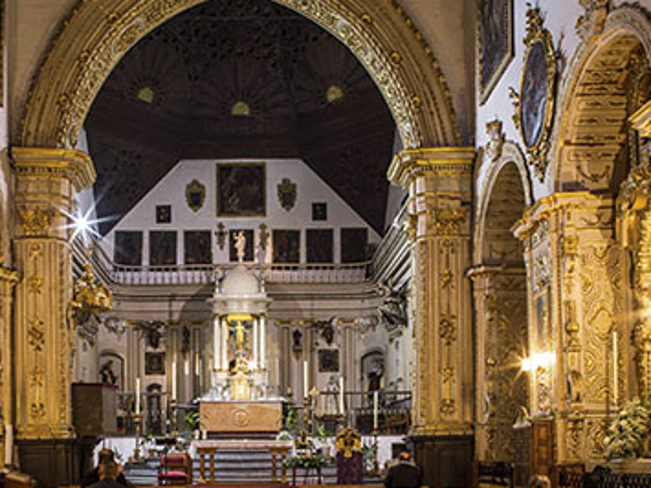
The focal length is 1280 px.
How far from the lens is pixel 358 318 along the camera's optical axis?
4100 centimetres

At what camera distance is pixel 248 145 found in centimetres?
4165

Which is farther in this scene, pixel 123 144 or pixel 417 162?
pixel 123 144

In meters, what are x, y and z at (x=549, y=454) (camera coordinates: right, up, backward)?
(2.84, -2.67, -16.67)

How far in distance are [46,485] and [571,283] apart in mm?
10586

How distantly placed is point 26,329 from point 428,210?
753 cm

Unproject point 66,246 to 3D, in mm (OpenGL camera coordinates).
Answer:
(-4777, -55, -23517)

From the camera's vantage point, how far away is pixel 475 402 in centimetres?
2294

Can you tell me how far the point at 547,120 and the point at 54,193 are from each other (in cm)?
993

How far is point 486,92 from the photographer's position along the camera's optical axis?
72.3 ft

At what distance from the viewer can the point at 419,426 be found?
76.1 feet

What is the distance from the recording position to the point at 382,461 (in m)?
29.3

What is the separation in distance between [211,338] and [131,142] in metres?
6.85

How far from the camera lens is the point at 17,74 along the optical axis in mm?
23203

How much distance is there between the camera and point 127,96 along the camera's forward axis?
122 feet

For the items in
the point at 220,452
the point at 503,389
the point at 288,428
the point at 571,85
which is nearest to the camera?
the point at 571,85

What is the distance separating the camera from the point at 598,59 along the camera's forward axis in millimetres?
15485

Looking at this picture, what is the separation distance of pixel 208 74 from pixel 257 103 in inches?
95.6

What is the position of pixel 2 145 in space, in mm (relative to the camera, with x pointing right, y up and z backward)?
(-5674, 1721, -22253)

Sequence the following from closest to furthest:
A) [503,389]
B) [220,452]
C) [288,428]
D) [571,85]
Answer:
[571,85] < [503,389] < [220,452] < [288,428]

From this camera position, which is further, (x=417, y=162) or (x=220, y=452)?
(x=220, y=452)

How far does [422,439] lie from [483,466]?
1733 millimetres

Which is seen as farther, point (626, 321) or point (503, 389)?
point (503, 389)
